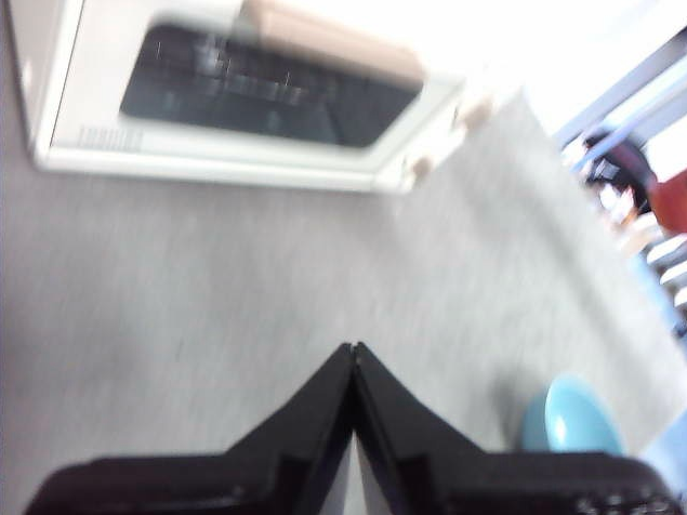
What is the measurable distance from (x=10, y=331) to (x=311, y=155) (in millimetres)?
254

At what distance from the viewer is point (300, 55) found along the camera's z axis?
0.324 m

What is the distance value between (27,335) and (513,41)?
401mm

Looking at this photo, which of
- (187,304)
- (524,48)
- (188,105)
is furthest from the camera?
(524,48)

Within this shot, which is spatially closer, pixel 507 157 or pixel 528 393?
pixel 528 393

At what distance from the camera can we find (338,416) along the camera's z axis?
9.6 centimetres

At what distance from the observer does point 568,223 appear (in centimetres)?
83.9

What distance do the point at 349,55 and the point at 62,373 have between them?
262 millimetres

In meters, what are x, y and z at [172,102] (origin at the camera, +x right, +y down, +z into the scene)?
(-0.111, -0.101, 0.323)

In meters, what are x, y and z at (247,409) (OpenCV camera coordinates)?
(-0.069, 0.110, 0.356)

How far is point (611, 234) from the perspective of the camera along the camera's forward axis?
92.8 cm

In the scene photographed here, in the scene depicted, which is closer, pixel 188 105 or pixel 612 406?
pixel 188 105

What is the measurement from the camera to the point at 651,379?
73.7 cm

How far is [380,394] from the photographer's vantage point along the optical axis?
3.89 inches

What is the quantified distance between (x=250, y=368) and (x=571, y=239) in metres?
0.638

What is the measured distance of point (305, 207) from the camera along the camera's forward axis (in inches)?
19.37

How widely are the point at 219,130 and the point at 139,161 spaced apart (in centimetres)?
6.2

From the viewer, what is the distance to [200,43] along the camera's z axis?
29.0cm

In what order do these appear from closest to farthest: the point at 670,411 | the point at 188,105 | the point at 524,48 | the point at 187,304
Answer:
the point at 188,105 → the point at 187,304 → the point at 524,48 → the point at 670,411

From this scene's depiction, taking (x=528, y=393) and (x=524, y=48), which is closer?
(x=524, y=48)

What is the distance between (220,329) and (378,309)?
0.542 ft

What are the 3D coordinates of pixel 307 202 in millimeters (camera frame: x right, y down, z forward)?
(-36, -55, 495)

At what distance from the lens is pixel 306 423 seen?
0.088 meters
